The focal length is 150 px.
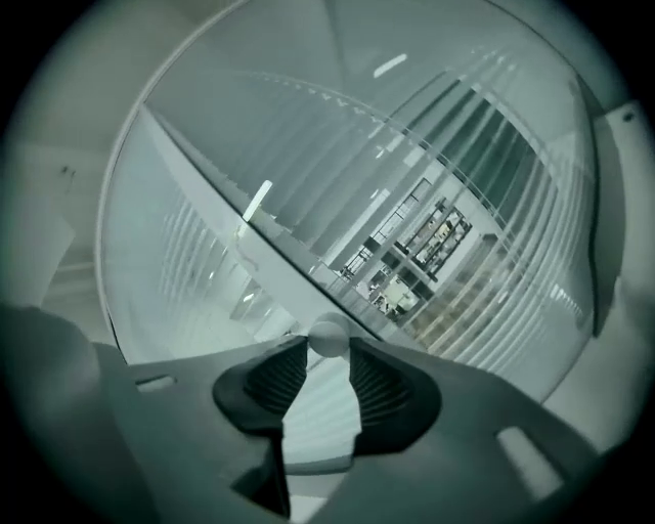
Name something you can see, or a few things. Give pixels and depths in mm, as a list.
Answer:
- small white round knob (330, 335): 114 mm

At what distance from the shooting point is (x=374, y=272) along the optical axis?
0.125 meters

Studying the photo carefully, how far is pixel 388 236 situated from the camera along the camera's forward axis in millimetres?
121

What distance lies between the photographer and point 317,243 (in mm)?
134

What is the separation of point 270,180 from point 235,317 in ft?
0.535

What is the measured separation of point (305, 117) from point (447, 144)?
0.142 meters

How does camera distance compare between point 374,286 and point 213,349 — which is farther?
point 213,349

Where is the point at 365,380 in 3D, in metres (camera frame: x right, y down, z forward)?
(0.023, 0.073, 0.078)

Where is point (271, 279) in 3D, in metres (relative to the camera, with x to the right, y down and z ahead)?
(-0.048, 0.017, 0.126)

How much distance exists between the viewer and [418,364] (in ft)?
0.187

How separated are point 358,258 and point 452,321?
0.351ft

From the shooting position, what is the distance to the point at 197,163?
151 millimetres

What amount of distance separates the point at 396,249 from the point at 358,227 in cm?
3.6

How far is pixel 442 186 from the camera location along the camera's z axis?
0.105 metres

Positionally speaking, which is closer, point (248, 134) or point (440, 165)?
point (440, 165)

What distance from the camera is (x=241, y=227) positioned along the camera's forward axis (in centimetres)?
12.8

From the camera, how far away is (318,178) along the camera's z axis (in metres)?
0.130

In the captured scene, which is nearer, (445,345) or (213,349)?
(445,345)
